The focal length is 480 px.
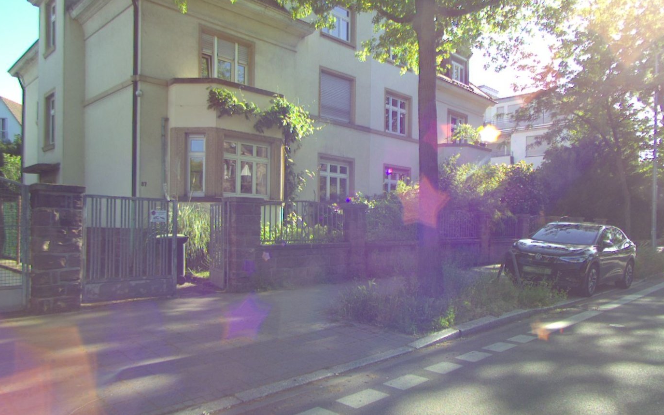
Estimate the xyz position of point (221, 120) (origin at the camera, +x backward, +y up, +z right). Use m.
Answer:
(-13.36, 2.34, -3.10)

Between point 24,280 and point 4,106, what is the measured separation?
184ft

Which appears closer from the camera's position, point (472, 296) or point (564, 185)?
point (472, 296)

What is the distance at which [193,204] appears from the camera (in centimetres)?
1314

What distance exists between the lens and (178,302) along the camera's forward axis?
7.62 metres

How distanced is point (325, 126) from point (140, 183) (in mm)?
7670

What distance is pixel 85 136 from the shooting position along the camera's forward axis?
1569 centimetres

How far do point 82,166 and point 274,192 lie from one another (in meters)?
6.78

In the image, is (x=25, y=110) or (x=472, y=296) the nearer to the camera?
(x=472, y=296)

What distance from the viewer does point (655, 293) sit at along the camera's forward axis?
11515mm

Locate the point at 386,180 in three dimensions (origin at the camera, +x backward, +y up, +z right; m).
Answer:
(-21.01, 1.10, 2.31)

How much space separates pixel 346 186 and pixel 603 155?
17.4m

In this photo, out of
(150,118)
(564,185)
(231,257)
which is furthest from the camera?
(564,185)

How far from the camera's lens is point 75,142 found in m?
15.6

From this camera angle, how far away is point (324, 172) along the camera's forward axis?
18.4 m

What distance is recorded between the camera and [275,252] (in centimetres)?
978

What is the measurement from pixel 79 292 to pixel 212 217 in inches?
141

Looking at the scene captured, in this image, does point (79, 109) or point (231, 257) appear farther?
point (79, 109)

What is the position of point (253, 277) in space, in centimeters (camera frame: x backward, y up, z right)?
(-937, -133, -156)

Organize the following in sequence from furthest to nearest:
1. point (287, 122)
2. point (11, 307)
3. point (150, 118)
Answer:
1. point (287, 122)
2. point (150, 118)
3. point (11, 307)

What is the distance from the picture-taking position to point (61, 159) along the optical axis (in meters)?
15.4

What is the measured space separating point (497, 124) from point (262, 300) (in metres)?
39.2

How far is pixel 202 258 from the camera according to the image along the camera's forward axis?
1212 centimetres
